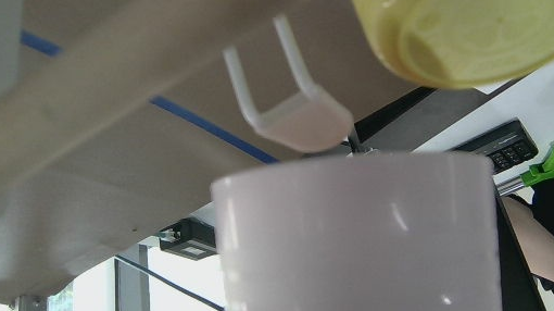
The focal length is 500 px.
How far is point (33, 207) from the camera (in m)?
0.43
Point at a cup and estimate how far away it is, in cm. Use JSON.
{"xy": [361, 271], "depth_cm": 9.1}
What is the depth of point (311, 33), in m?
0.33
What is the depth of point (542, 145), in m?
0.85
